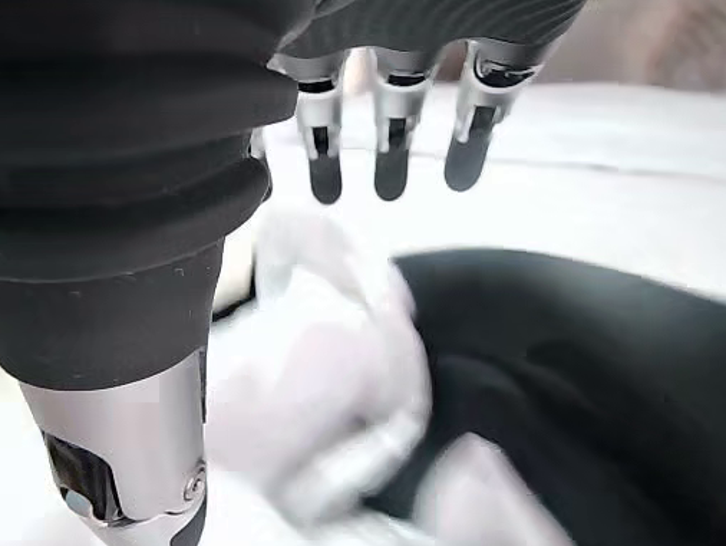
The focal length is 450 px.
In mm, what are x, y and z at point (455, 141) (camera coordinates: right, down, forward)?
(33, -47, 171)

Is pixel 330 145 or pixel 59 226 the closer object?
pixel 59 226

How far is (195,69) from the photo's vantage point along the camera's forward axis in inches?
1.88

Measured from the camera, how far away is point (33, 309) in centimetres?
5.6

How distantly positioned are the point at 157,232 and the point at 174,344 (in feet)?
0.069

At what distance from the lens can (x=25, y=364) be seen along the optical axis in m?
0.061

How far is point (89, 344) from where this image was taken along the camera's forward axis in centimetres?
6.0

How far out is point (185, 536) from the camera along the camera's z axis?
8.6cm

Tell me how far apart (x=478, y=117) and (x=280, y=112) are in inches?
4.27

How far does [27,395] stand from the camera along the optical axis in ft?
0.218

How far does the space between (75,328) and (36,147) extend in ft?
0.082

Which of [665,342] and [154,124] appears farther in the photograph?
[665,342]

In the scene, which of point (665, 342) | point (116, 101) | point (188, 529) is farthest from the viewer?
point (665, 342)

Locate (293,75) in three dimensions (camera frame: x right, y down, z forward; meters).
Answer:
(-0.019, -0.052, 0.124)

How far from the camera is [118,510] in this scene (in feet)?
0.239

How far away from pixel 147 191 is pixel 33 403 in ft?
0.136

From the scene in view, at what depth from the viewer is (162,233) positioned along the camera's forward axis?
0.183 feet
